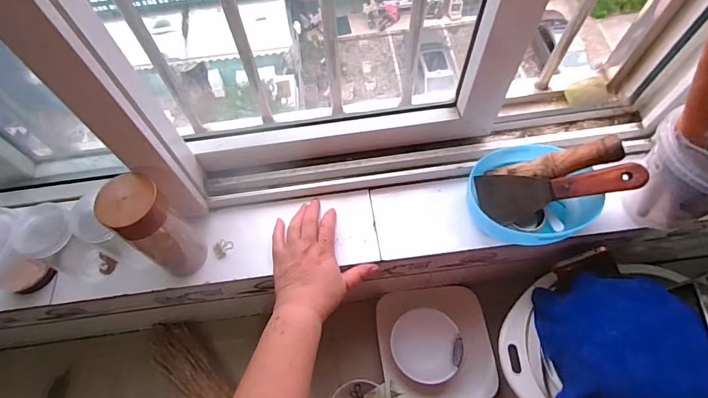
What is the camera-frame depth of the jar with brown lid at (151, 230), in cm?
50.2
